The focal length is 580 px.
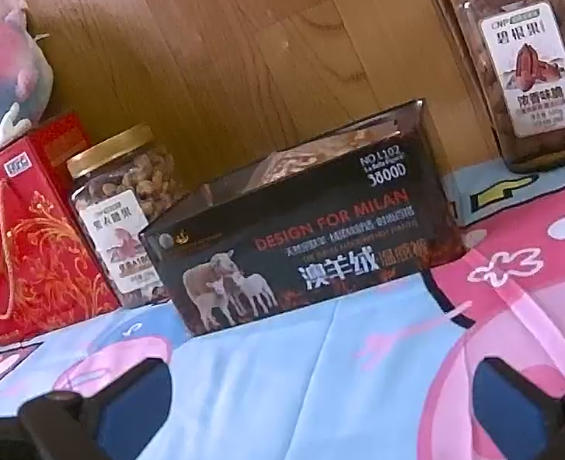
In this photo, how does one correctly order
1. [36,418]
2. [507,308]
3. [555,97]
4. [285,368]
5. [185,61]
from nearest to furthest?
1. [36,418]
2. [507,308]
3. [285,368]
4. [555,97]
5. [185,61]

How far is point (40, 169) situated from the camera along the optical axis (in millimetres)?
516

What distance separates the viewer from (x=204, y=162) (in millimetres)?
628

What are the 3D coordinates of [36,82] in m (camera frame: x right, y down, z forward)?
(-0.262, -0.154, 0.560)

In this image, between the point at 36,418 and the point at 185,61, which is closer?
the point at 36,418

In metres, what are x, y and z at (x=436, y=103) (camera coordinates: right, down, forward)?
(0.149, -0.124, 0.542)

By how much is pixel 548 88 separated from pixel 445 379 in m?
0.267

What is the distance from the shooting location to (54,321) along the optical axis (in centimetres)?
59.0

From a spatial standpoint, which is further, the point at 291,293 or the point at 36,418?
the point at 291,293

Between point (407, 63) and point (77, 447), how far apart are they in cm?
51.8

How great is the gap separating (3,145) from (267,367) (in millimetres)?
369

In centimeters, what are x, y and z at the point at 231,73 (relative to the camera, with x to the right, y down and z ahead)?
(-5.4, -16.1, 57.9)

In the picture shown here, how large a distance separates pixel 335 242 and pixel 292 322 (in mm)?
57

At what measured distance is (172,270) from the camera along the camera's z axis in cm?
39.0

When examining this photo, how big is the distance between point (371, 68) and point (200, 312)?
11.67 inches

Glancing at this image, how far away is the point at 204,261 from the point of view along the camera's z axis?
0.381m

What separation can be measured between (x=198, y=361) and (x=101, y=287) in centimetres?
23.1

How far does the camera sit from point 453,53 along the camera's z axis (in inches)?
20.34

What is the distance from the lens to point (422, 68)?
1.742ft

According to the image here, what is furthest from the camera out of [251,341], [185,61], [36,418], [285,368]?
[185,61]

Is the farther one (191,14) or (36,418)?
(191,14)

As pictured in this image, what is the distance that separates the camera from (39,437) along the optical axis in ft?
0.253

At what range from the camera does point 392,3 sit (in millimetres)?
512
